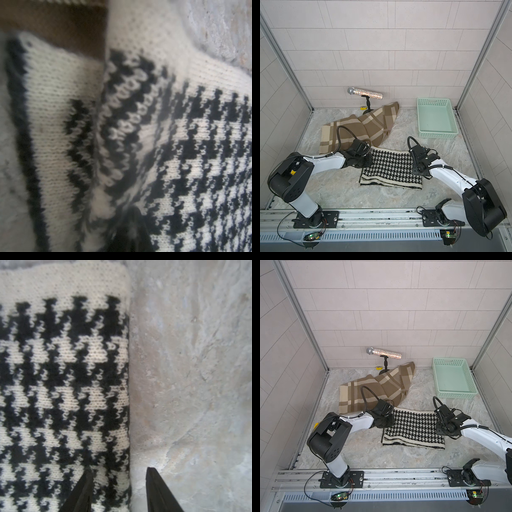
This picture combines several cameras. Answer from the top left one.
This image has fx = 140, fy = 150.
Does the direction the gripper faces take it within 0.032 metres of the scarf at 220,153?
no

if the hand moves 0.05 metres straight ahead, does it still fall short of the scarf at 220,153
no

